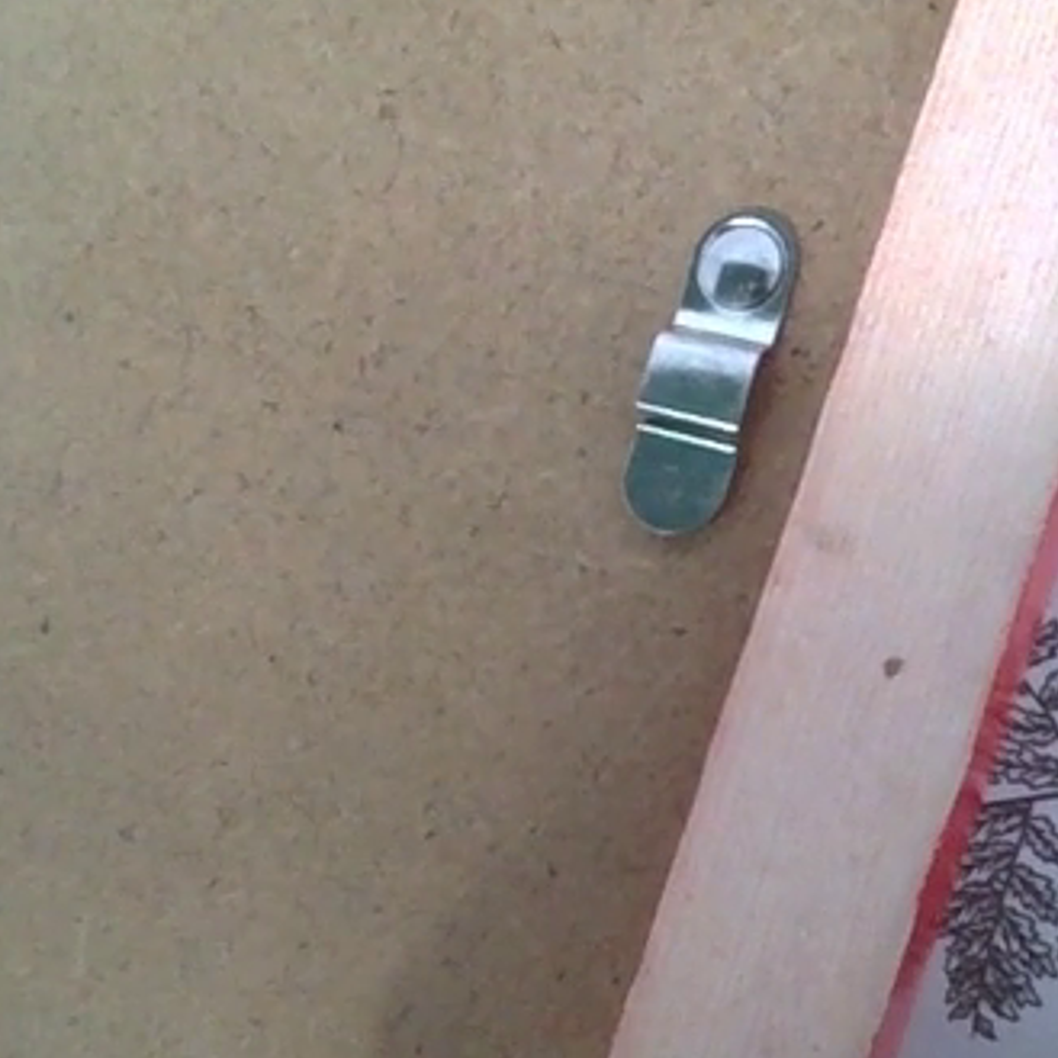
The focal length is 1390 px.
Question: Looking at this picture, how long is the metal clip at (715,342)?
A. 7.0 centimeters
B. 12.1 centimeters
C. 4.0 centimeters
D. 2.3 centimeters
Answer: D. 2.3 centimeters

